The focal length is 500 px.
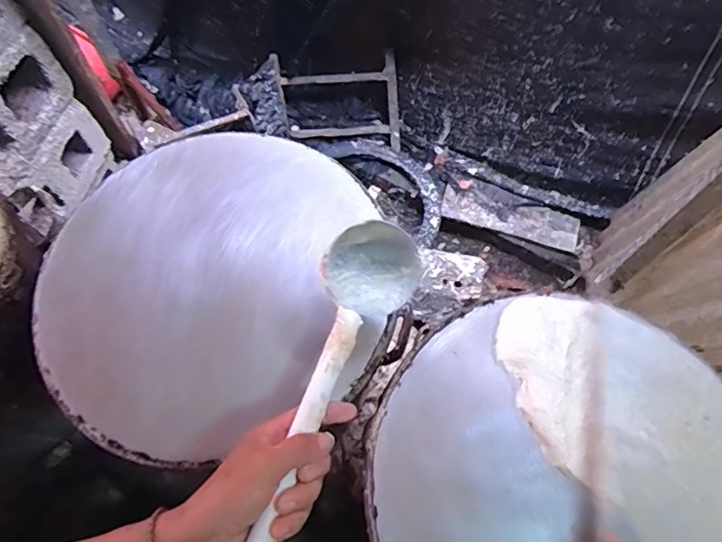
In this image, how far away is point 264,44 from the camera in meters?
1.54

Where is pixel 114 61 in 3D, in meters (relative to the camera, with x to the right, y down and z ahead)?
(-0.721, -0.611, 1.472)

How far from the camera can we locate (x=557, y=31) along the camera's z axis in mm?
1152

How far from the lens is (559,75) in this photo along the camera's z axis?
1.24 meters

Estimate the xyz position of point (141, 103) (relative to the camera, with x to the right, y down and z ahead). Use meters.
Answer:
(-0.704, -0.535, 1.615)

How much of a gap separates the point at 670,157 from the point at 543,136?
320 millimetres

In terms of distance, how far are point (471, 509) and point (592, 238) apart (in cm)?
123.6

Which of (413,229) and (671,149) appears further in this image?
(413,229)

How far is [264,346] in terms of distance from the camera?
1.685ft

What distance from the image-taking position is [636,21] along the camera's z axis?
3.422 feet

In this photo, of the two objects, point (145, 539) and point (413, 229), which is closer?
point (145, 539)

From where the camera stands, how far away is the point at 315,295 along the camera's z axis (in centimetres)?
53.9

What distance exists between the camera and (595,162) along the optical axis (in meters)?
1.38

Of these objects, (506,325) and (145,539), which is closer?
(145,539)

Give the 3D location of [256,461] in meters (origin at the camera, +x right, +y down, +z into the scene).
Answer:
(-0.075, 0.136, 0.359)

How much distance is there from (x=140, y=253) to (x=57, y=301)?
0.329 ft

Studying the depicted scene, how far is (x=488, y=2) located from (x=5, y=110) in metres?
1.10

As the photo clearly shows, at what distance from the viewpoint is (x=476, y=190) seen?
1566mm

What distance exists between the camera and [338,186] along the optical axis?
23.45 inches

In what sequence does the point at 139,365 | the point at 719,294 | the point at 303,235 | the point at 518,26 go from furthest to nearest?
1. the point at 518,26
2. the point at 719,294
3. the point at 303,235
4. the point at 139,365

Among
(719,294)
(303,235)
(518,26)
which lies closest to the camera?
(303,235)

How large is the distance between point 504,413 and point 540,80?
105.6 centimetres

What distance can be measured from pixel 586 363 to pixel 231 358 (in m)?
0.36
